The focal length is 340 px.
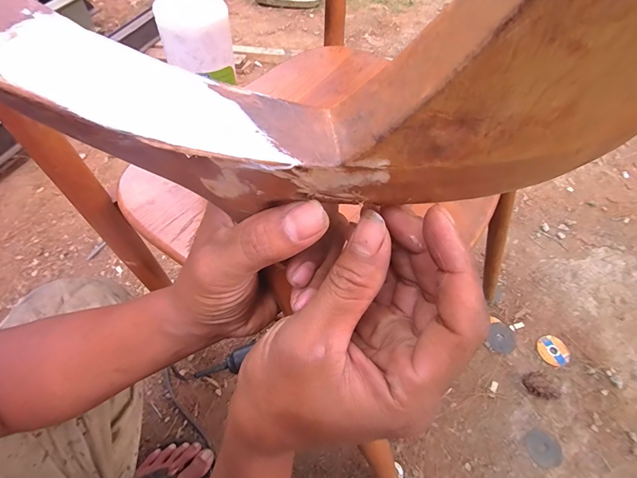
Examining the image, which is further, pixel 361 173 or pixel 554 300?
pixel 554 300

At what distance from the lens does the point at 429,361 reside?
5.27 inches

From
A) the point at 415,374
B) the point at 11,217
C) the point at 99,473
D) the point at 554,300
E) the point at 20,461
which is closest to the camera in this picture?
the point at 415,374

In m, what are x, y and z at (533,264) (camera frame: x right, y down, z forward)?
(0.555, 0.067, 0.876)

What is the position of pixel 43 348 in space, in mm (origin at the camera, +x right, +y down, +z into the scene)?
(-210, 84, 260)

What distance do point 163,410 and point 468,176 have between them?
2.466 ft

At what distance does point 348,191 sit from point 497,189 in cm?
6.3

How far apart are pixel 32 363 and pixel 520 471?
0.755 metres

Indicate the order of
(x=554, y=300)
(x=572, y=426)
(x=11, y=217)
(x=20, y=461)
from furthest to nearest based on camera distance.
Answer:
(x=11, y=217) > (x=554, y=300) > (x=572, y=426) > (x=20, y=461)

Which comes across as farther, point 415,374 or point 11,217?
point 11,217

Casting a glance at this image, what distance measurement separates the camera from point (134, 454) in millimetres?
474

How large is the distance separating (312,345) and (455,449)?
25.77 inches

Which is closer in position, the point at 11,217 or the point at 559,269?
the point at 559,269

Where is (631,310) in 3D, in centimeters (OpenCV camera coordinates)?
(73.7, 16.9, 80.0)

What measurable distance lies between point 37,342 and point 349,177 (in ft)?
0.959

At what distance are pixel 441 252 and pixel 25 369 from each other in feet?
1.034

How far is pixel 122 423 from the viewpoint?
16.10 inches

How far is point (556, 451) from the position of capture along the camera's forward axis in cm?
63.0

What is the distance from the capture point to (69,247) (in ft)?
3.054

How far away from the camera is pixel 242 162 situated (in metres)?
0.118

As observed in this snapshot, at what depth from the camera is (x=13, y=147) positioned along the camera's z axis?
44.53 inches

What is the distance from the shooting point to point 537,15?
0.076 m

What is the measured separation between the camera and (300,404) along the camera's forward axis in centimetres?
14.3
